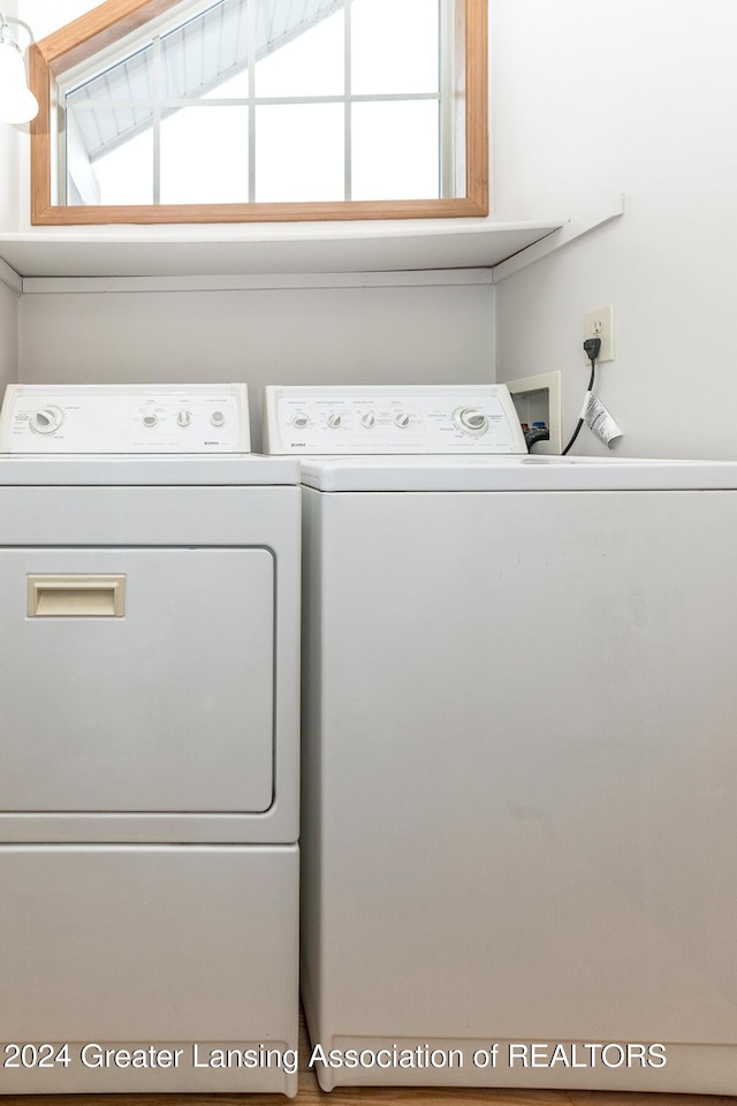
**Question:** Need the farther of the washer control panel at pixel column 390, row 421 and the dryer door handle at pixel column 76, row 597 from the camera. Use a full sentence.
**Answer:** When the washer control panel at pixel column 390, row 421 and the dryer door handle at pixel column 76, row 597 are compared by camera distance, the farther is the washer control panel.

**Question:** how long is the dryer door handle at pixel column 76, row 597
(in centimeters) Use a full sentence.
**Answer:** Measured end to end, the dryer door handle at pixel column 76, row 597 is approximately 18.7 centimeters.

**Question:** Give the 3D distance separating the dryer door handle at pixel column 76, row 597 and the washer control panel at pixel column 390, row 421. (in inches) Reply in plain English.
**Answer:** Straight-line distance, the dryer door handle at pixel column 76, row 597 to the washer control panel at pixel column 390, row 421: 44.1 inches.

